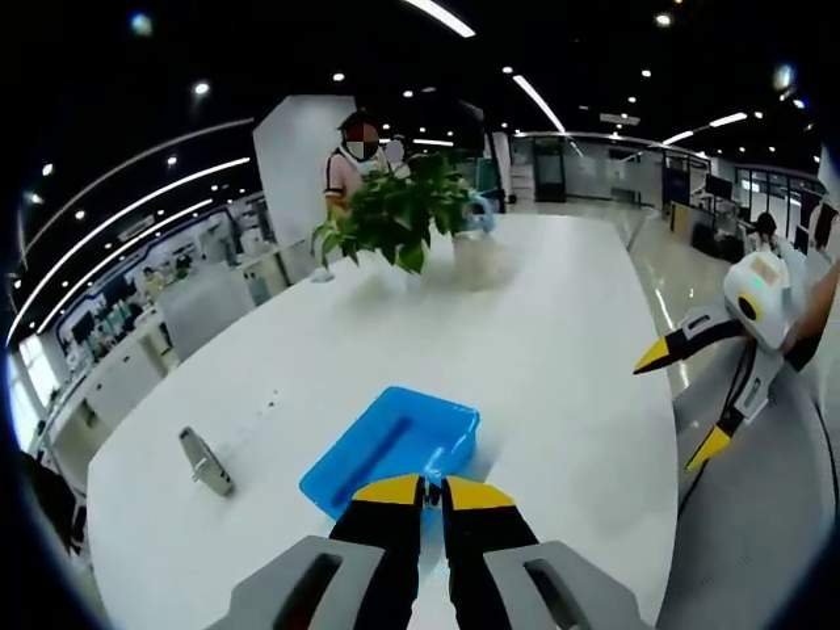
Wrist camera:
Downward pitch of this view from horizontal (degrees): 28
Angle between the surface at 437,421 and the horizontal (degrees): 81
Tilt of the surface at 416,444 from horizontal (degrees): 2
